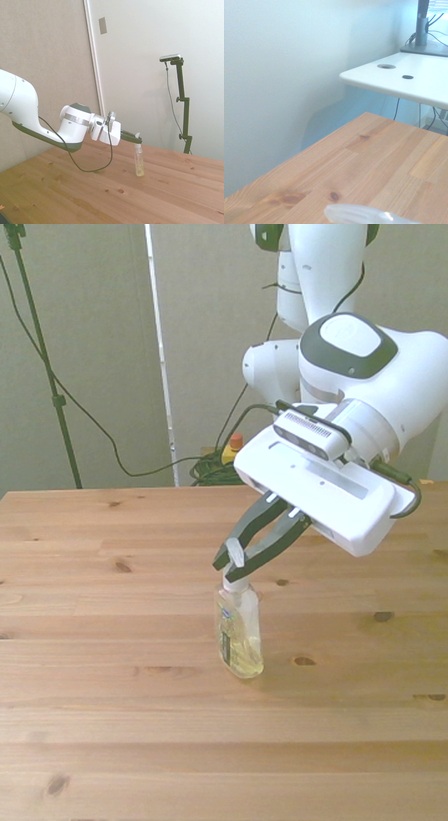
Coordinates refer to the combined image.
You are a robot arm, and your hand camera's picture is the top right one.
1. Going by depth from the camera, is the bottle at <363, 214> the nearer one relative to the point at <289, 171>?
Yes.
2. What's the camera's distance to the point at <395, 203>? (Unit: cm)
41.0 cm.
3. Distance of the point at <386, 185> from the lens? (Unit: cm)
44.6 cm.
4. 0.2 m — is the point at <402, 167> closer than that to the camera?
No.
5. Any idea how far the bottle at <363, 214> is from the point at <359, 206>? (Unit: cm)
1.8 cm.
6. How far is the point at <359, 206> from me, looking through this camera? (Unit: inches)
15.7 in.
